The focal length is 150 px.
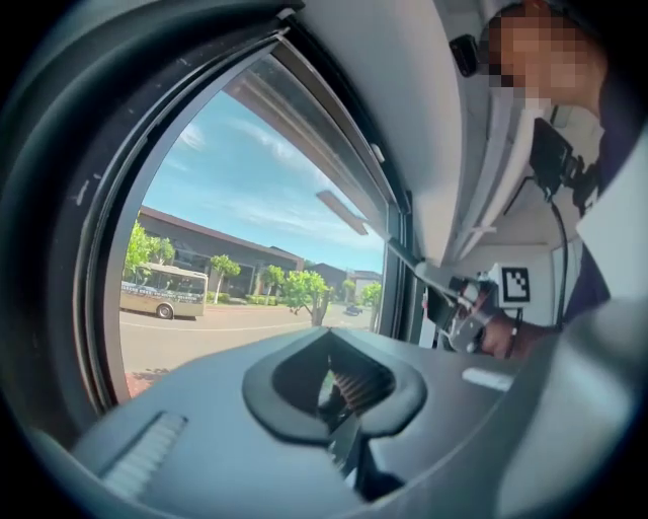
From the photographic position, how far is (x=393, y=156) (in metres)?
0.525

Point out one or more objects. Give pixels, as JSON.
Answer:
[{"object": "squeegee", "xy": [349, 216]}]

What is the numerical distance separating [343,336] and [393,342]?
0.030 meters

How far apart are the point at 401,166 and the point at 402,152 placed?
0.079 m

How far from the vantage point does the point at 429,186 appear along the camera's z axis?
630 millimetres

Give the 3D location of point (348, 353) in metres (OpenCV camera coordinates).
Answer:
(0.014, 0.057, 0.082)

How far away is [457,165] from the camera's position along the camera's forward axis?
46.2 cm

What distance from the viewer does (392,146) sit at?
0.480m

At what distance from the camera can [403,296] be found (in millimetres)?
582

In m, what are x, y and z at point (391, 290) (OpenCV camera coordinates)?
(0.272, 0.137, 0.590)

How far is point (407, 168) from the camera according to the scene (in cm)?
57.0

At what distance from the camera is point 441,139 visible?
38.2 cm

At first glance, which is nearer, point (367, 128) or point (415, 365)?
point (415, 365)

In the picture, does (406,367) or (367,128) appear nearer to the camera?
(406,367)

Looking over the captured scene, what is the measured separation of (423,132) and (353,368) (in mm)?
661

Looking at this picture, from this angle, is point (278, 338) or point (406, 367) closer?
point (406, 367)

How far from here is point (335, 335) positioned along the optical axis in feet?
0.304

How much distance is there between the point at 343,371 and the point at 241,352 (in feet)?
0.214
